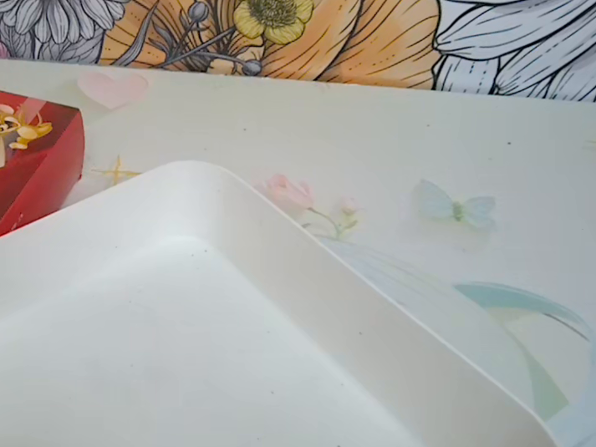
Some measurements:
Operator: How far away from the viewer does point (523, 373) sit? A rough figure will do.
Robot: Around 29 cm.
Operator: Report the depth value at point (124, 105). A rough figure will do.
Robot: Around 37 cm.
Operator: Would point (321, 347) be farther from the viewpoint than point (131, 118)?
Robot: No.
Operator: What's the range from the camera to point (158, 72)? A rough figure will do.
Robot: Around 41 cm.
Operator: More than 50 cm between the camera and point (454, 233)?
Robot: No.
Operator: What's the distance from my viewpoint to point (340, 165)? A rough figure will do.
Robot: Around 37 cm.
